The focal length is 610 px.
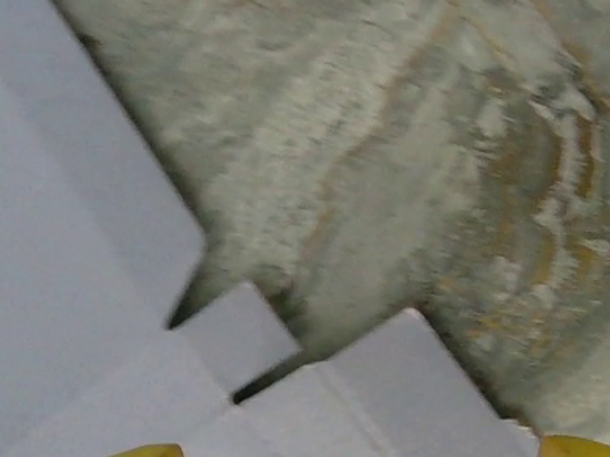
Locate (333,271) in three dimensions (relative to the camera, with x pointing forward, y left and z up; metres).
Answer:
(0.167, -0.008, -0.012)

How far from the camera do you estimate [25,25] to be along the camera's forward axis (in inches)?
7.47

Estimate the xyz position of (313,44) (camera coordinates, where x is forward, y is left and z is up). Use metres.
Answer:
(0.151, -0.002, 0.045)

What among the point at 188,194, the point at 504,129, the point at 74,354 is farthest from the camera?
the point at 74,354

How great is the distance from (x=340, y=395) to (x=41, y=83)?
130mm

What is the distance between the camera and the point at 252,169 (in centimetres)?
17.0

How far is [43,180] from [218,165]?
0.223ft

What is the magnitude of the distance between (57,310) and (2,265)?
2.8cm

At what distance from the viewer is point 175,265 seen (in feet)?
0.620

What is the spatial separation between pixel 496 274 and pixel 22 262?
0.164 meters

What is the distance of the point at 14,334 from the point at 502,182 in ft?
0.618

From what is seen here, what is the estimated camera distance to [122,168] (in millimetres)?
187

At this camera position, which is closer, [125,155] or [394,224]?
[394,224]

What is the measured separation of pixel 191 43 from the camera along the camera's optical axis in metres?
0.167

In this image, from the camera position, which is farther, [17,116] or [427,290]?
[17,116]

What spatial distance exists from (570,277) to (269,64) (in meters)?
0.091

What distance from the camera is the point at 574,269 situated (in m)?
0.138

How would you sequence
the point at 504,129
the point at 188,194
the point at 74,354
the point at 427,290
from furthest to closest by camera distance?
the point at 74,354, the point at 188,194, the point at 427,290, the point at 504,129

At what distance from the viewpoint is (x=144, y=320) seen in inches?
7.92

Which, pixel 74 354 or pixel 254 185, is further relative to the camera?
pixel 74 354

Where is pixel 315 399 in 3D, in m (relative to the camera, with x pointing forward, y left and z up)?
(0.169, -0.003, -0.048)

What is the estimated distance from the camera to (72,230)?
206mm

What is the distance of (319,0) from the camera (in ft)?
0.483
